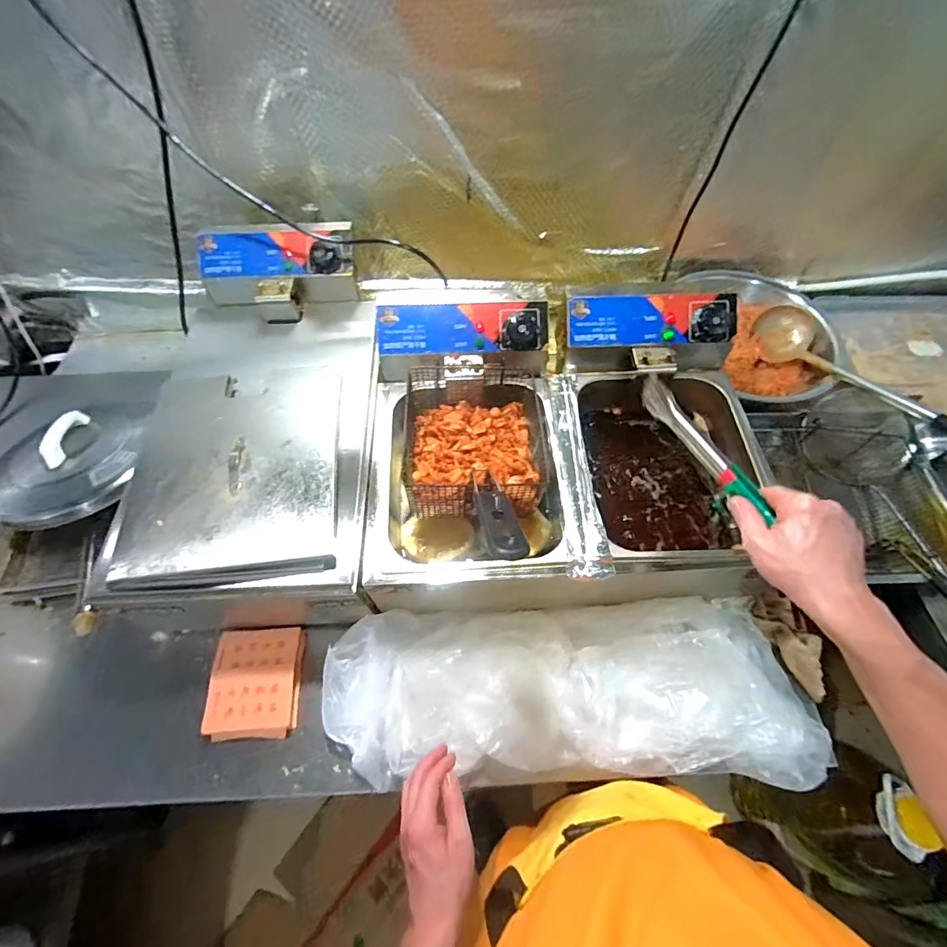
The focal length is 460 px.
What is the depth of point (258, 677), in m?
0.679
